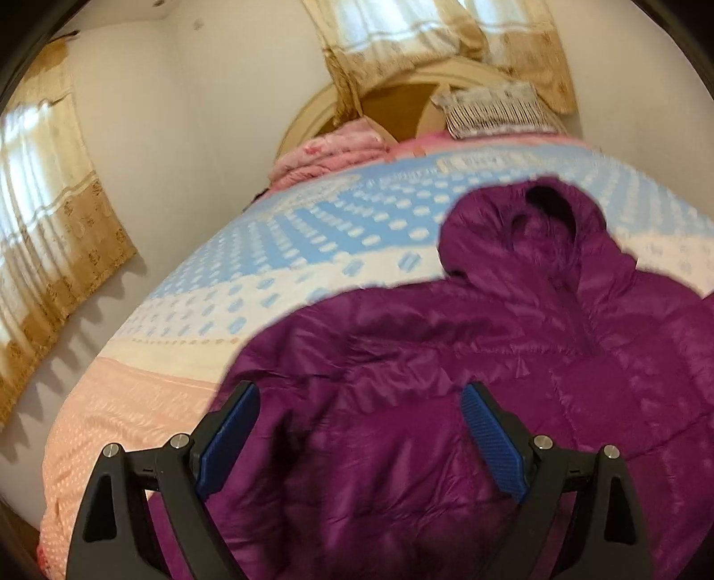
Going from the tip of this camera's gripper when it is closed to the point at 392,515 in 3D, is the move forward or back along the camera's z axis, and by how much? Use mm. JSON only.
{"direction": "back", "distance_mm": 25}

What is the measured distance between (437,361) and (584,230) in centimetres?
23.7

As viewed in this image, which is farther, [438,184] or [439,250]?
[438,184]

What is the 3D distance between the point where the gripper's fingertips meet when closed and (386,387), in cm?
3.6

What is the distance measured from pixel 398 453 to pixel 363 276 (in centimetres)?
22.4

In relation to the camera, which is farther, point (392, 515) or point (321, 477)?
point (321, 477)

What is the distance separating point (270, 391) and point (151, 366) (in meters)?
0.320

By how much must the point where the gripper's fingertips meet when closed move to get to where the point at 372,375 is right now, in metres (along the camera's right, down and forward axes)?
(0.008, 0.007, 0.037)

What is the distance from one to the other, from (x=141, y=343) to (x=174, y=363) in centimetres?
19.3

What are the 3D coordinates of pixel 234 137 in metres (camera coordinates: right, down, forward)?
(-0.881, -1.205, 1.539)

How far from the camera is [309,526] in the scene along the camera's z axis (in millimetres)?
109

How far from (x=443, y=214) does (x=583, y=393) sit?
34.3 cm

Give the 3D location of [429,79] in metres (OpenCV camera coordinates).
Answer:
(0.369, -1.195, 1.037)

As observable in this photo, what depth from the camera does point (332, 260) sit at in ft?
1.263

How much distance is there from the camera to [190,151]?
1501 millimetres

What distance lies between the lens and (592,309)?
160 millimetres

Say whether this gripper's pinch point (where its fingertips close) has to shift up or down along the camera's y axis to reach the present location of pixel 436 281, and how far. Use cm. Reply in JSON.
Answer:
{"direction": "up", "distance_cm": 5.6}

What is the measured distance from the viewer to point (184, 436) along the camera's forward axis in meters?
0.067

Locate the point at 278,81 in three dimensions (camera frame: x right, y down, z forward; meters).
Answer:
(-0.502, -1.398, 1.225)

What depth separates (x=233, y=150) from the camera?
63.35 inches

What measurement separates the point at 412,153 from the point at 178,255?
1.531 meters

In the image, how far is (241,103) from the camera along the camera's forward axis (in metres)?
1.357

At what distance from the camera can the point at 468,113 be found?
96.8cm

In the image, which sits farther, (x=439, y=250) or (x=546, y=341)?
(x=439, y=250)

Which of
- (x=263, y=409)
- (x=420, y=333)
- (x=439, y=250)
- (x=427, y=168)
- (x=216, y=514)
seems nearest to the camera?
(x=216, y=514)

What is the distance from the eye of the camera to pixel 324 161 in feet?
3.532

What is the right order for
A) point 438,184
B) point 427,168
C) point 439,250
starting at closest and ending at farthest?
point 439,250 < point 438,184 < point 427,168
